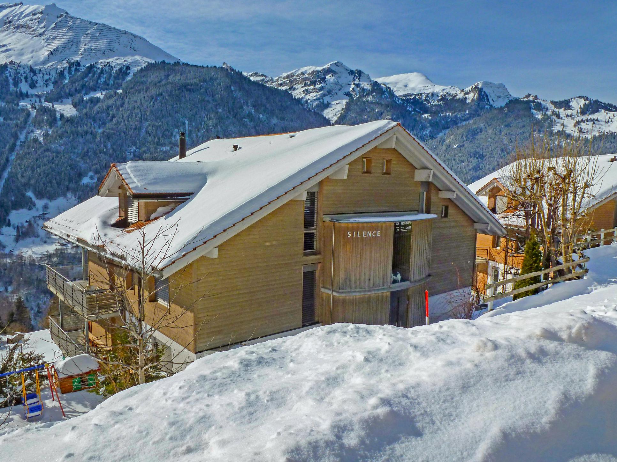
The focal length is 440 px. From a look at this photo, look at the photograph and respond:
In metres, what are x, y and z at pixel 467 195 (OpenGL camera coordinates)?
(6.30, 1.41, -17.61)

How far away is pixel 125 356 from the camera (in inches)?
442

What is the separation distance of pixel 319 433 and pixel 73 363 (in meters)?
12.8

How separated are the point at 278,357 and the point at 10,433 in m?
3.15

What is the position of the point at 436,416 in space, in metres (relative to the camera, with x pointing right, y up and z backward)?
(1.23, -1.79, -4.26)

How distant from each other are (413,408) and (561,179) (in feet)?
59.0

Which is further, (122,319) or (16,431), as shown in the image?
(122,319)

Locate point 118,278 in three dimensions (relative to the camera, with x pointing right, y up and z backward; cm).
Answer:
(-463, -116, -1069)

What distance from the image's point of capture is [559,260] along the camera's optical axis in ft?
60.2

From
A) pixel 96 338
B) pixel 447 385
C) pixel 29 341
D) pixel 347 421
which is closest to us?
pixel 347 421

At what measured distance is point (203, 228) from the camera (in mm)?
10920

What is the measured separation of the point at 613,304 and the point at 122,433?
925 cm

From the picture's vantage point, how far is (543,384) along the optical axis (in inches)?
191

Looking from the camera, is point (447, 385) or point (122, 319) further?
point (122, 319)

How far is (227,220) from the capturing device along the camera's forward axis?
11.1 metres

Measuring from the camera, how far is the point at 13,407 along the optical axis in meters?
12.7

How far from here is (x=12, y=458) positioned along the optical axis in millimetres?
3808

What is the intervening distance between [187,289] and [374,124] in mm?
8269

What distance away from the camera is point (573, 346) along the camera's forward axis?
18.1 ft

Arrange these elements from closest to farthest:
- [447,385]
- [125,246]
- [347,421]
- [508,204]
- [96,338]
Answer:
[347,421] < [447,385] < [125,246] < [96,338] < [508,204]

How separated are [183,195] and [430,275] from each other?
30.6ft

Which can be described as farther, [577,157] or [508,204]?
[508,204]

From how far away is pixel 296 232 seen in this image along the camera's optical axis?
13.2 m
